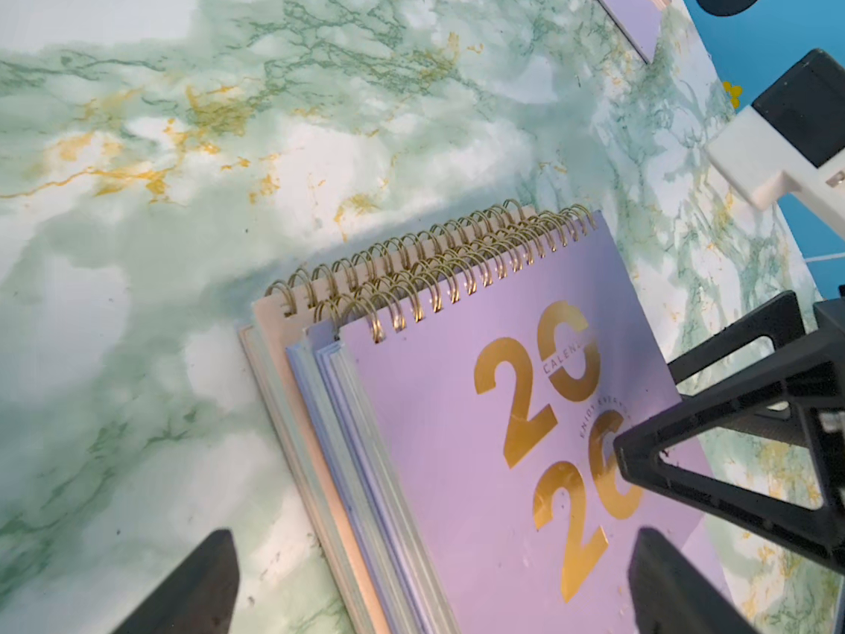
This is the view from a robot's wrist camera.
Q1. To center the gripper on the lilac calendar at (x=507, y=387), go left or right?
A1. right

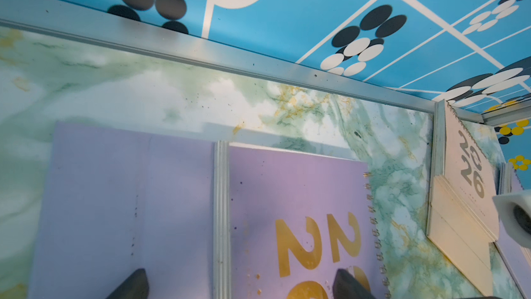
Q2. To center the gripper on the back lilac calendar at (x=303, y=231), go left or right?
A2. right

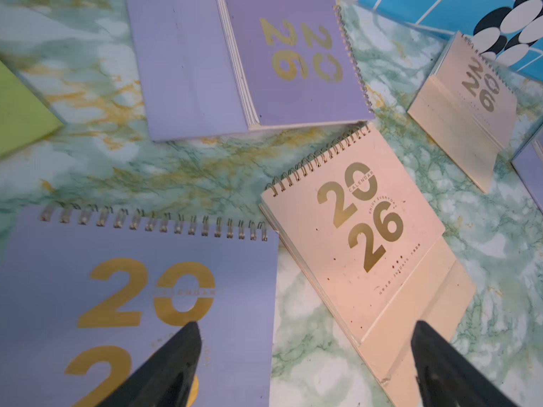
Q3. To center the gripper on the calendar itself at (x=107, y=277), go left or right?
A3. left

